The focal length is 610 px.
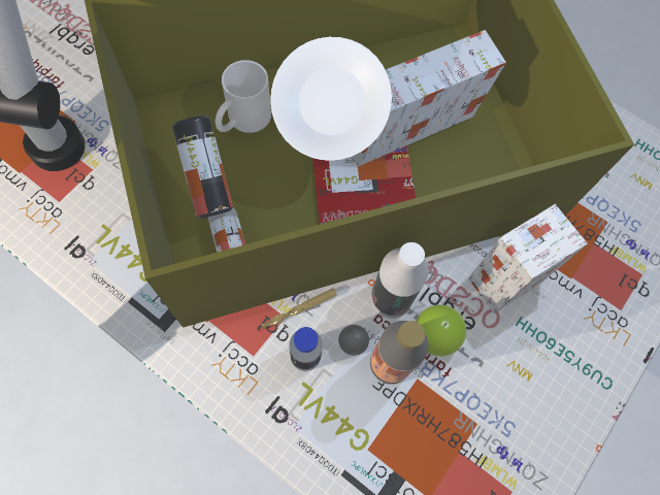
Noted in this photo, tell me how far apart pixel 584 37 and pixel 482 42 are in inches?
52.24

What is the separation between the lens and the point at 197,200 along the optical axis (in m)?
0.830

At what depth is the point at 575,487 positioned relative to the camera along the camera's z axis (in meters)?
0.807

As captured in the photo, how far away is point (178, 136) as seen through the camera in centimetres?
82.1

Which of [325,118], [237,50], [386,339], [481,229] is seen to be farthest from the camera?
[237,50]

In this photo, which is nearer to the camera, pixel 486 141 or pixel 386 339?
pixel 386 339

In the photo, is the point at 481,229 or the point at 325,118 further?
the point at 481,229

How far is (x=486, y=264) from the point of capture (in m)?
0.829

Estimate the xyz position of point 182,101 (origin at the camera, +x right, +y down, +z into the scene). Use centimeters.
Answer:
(-24.2, -23.8, 99.4)

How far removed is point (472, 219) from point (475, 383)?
0.756ft

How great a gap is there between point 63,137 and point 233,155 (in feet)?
0.832

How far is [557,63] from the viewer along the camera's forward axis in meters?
0.840

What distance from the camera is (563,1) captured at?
2.014m

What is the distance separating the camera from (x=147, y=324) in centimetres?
86.2

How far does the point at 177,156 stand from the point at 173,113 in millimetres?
79

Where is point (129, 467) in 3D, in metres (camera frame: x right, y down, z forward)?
(-0.475, 0.522, 1.443)

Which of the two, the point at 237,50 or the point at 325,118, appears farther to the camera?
the point at 237,50

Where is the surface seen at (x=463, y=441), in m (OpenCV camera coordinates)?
(0.180, 0.262, 0.822)

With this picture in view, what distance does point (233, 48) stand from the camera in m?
0.953

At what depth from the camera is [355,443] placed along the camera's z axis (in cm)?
81.5

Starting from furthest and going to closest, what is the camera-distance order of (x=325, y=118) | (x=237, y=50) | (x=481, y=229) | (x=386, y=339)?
(x=237, y=50) > (x=481, y=229) > (x=325, y=118) > (x=386, y=339)

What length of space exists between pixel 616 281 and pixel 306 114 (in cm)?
52.4

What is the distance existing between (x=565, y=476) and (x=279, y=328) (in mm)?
433
